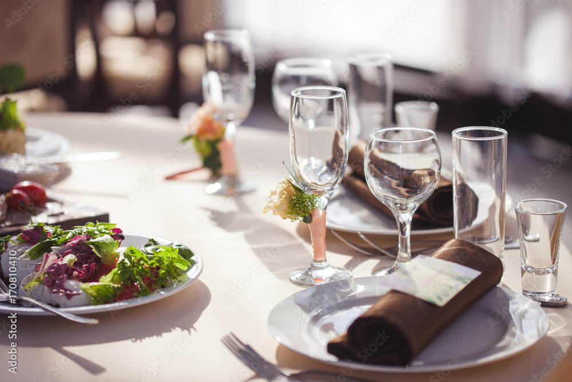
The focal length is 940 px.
**How long would the white dinner plate at (455, 343) be if I held it up to a ruler? Tell me briefly.**
It's about 243 mm long.

**Set the gripper width for the folded cloth napkin at (415, 314): how wide is it? Tell me briefly.**
Looks like 63 mm.

**distance camera the white dinner plate at (455, 343)
Tell me briefly.**
804 mm, roughly.

**Guess how far the folded cloth napkin at (415, 314) is from the lens. Tell me briefly.**
Maybe 780 mm.

